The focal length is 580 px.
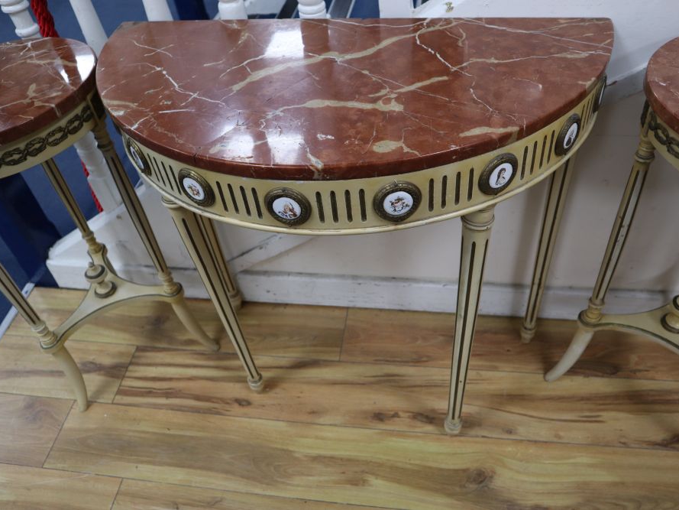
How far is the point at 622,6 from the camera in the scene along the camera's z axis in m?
0.88

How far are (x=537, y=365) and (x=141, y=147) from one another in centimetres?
96

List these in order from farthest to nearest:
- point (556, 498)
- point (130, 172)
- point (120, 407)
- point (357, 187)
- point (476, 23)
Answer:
point (130, 172) → point (120, 407) → point (556, 498) → point (476, 23) → point (357, 187)

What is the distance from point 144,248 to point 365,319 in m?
0.59

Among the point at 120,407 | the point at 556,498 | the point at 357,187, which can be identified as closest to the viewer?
the point at 357,187

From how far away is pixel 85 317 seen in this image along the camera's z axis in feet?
4.19

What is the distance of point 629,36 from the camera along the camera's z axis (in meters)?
0.90

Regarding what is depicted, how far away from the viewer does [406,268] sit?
137cm

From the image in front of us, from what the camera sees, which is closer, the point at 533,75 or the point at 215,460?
the point at 533,75

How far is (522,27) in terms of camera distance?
875 mm

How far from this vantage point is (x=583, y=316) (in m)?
1.14

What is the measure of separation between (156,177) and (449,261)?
0.74m

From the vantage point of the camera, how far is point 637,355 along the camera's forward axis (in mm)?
1289

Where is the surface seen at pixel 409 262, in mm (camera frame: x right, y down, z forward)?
(164, 18, 1356)

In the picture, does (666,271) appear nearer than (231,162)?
No

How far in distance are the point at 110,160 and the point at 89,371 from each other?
1.91 feet

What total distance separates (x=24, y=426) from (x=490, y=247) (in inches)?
43.7

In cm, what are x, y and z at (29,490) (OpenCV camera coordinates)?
(-63, 48, 118)

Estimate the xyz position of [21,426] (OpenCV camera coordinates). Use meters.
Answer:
(-0.71, 0.38, 1.30)

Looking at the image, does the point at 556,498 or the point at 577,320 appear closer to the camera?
the point at 556,498

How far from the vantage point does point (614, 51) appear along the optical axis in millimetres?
923

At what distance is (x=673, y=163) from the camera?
0.78 meters

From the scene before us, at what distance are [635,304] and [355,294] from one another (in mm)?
652
